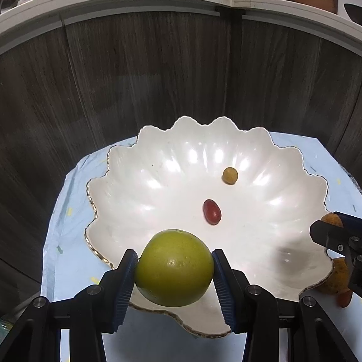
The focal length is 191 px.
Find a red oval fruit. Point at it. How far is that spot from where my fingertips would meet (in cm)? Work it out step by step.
Where the fingertips would meet: pixel (172, 254), depth ≈ 13.1 cm
Red oval fruit: pixel (212, 211), depth ≈ 22.3 cm
Forward = object depth − fingertip depth = 22.3 − 13.1 = 9.2 cm
Right of the fingertips ≈ 4.6 cm
Down from the fingertips ≈ -2.7 cm
Distance = √(forward² + right² + down²) = √(9.2² + 4.6² + (-2.7)²) = 10.6 cm
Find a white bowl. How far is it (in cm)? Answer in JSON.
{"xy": [285, 181], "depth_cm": 23.8}
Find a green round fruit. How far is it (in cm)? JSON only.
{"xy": [174, 269], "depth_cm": 9.0}
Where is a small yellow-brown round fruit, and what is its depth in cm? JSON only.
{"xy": [229, 175], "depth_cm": 25.8}
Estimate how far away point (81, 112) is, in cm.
31.3
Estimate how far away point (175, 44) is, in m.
0.323
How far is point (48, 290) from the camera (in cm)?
17.8
